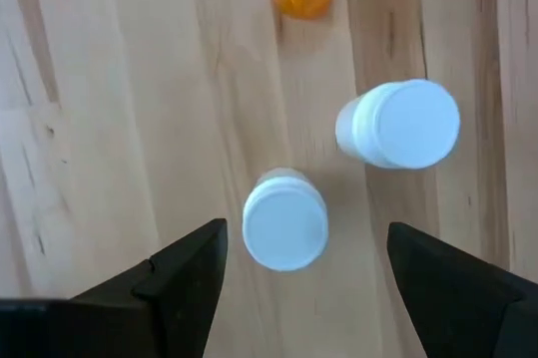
Would moving the gripper 5 cm in its pointing direction leave it still before the white cap seen at (284, 227)? no
Quick one: lateral offset from the jaws to the white cap seen at (284, 227)? Roughly is fine. 1 cm to the left
